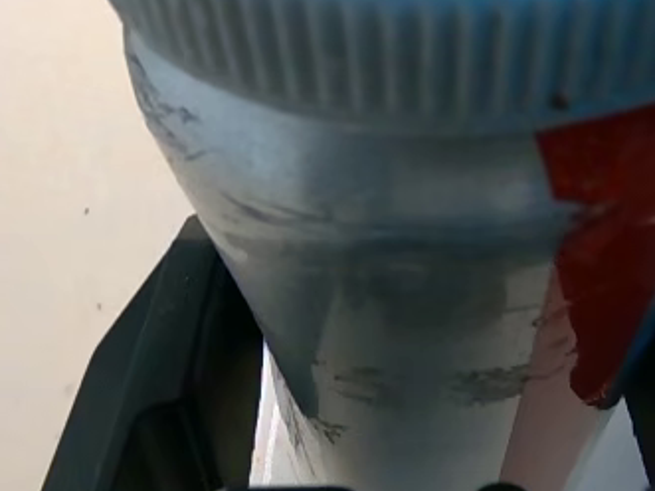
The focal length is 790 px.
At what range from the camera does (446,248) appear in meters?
0.06

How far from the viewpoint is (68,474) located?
76mm

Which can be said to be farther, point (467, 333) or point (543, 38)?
point (467, 333)

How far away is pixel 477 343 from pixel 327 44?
37 mm

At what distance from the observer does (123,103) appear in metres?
0.30

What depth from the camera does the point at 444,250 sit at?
0.203ft

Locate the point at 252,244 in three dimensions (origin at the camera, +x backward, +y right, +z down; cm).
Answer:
(-7.1, -0.7, 0.0)

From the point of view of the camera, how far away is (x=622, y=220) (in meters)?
0.06

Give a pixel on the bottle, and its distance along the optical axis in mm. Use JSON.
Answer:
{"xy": [434, 317], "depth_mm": 70}

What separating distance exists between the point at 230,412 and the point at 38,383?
0.15 metres

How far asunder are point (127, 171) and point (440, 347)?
0.23 m

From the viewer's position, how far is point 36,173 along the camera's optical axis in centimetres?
28.5

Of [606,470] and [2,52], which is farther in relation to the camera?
[2,52]

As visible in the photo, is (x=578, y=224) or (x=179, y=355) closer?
(x=578, y=224)

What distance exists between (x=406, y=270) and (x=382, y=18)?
0.083 feet

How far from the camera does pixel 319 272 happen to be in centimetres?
6.8

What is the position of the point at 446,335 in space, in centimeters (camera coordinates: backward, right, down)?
(-7.2, 1.1, 0.8)

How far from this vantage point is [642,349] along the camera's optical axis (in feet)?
0.29
